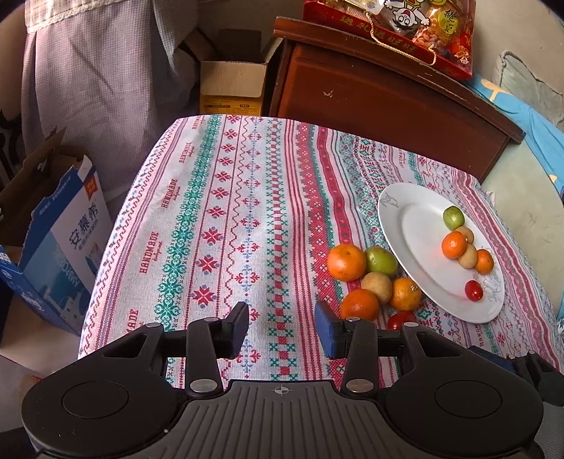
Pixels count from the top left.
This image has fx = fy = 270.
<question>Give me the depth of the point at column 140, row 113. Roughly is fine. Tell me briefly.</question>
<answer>Looks like 15 inches.</answer>
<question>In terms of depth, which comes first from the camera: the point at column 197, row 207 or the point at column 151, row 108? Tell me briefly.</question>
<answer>Should be the point at column 197, row 207.</answer>
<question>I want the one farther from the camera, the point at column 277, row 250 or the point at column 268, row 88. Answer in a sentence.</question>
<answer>The point at column 268, row 88 is deeper.</answer>
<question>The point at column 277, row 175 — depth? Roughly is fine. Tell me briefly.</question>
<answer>About 12 inches.</answer>
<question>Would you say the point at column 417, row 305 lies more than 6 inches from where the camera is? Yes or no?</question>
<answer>Yes.</answer>
